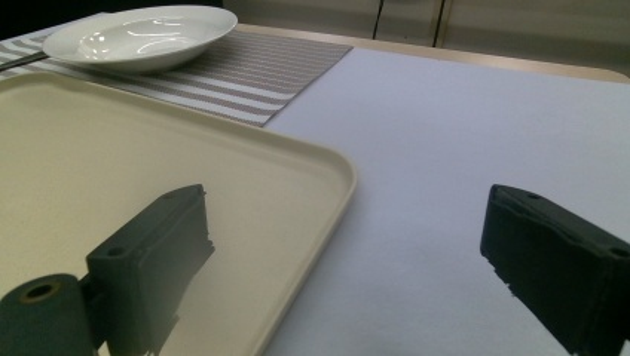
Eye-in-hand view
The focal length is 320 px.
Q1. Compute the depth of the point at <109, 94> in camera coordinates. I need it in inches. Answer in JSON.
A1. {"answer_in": 11.7}

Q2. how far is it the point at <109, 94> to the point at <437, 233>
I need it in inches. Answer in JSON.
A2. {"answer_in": 11.9}

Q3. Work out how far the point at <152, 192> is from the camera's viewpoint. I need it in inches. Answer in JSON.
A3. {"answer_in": 8.0}

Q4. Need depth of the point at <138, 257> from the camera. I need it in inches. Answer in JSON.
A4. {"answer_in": 2.4}

